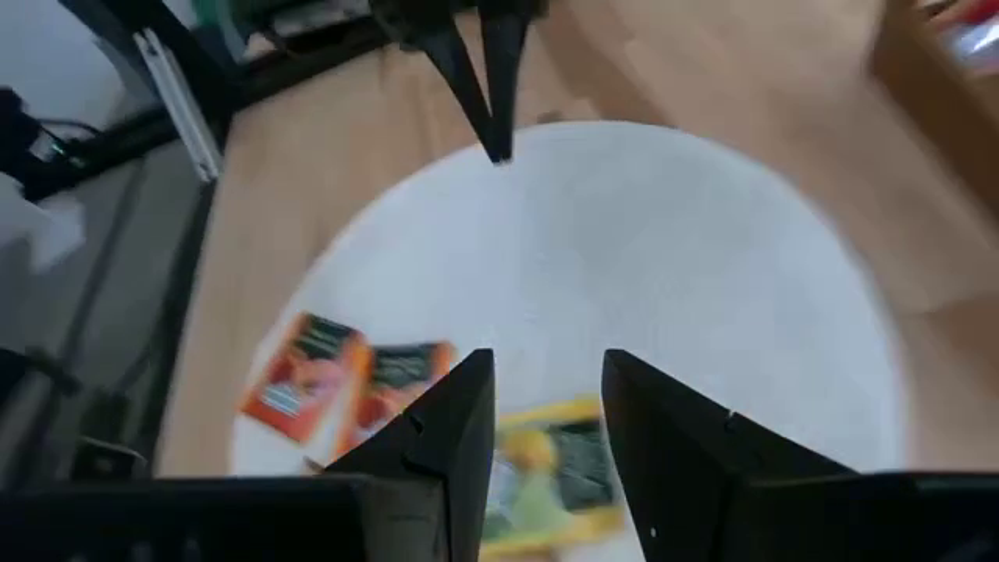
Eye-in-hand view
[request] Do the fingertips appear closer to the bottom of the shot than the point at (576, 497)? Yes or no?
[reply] no
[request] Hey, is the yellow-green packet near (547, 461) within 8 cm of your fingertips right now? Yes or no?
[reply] no
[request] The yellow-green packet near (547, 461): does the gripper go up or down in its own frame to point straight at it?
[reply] down
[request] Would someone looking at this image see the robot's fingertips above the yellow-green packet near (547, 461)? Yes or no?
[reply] yes
